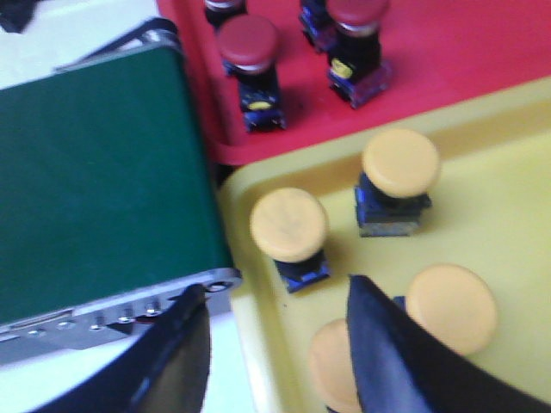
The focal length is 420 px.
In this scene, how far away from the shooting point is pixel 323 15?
31.9 centimetres

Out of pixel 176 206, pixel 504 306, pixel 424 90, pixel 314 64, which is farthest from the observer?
pixel 314 64

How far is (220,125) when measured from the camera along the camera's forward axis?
0.326 meters

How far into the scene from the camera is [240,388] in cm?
24.9

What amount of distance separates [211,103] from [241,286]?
0.507ft

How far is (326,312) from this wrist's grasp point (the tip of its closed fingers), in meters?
0.153

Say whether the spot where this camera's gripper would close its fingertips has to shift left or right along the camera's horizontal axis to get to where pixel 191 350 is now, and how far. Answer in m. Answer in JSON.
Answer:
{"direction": "left", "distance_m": 0.021}

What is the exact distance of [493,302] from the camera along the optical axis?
0.592 ft

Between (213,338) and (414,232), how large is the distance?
5.77 inches

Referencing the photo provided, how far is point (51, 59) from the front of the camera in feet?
1.257

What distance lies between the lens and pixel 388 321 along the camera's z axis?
0.291 ft

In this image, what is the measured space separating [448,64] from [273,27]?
0.159 metres

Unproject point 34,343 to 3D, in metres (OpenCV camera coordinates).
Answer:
(-0.149, 0.089, 0.259)

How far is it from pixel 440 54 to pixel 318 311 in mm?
230

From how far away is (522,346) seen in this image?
244 mm

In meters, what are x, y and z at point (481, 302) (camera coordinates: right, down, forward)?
(0.086, 0.045, 0.180)

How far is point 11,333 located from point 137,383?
0.590 feet

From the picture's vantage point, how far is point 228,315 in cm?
26.9

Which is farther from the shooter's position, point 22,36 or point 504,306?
point 22,36

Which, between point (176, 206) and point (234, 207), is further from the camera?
point (234, 207)

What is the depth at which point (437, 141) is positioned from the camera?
0.938ft

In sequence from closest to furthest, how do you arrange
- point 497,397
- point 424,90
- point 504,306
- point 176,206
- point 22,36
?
1. point 497,397
2. point 176,206
3. point 504,306
4. point 424,90
5. point 22,36

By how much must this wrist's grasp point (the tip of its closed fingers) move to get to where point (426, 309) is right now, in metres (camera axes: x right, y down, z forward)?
(0.063, 0.016, 0.065)

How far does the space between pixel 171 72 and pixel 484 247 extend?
0.746 ft

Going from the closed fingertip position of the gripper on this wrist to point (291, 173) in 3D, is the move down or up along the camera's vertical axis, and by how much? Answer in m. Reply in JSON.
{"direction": "up", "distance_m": 0.048}

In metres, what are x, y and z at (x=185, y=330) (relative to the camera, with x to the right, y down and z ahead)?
(-0.020, 0.029, 0.093)

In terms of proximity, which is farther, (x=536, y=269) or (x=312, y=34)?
(x=312, y=34)
